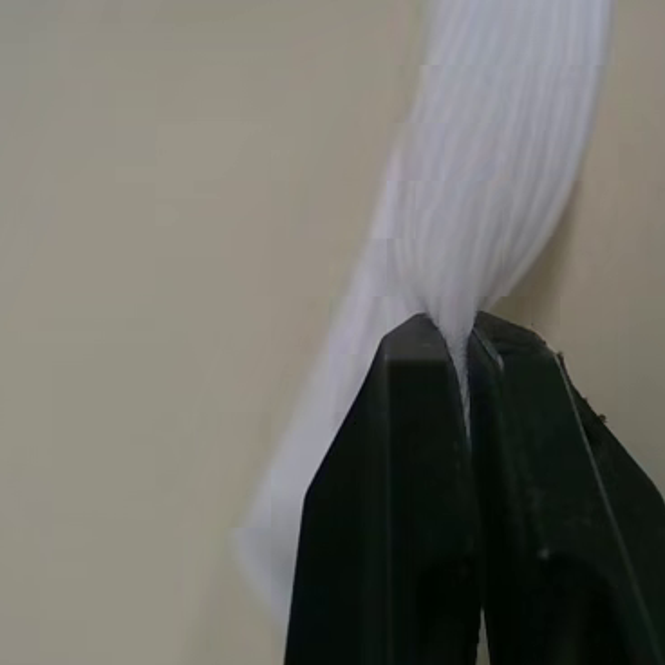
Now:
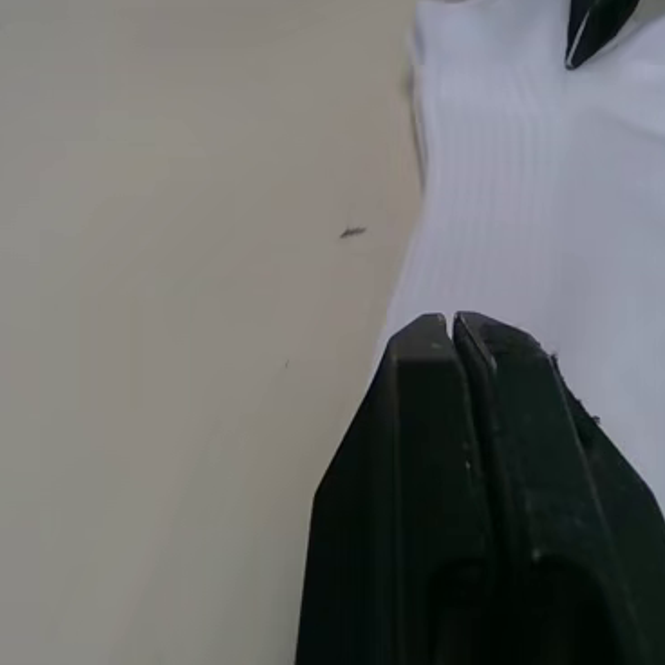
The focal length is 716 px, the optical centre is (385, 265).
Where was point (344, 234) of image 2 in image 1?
out of view
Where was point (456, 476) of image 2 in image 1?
on the gripper
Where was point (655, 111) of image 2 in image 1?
out of view
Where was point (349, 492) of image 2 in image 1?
on the gripper
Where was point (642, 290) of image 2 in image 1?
out of view
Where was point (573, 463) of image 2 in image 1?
on the gripper
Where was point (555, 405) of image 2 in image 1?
on the gripper
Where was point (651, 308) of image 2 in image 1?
out of view
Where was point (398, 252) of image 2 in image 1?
out of view
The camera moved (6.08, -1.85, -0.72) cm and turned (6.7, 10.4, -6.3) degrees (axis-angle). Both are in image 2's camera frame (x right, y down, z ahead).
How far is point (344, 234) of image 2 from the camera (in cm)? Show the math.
Match in image 1: out of view, so can't triangulate
Estimated depth ≈ 20.5 cm
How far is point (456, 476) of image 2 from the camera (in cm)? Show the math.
Match in image 1: it moves with the camera, so can't triangulate
Estimated depth ≈ 6.2 cm
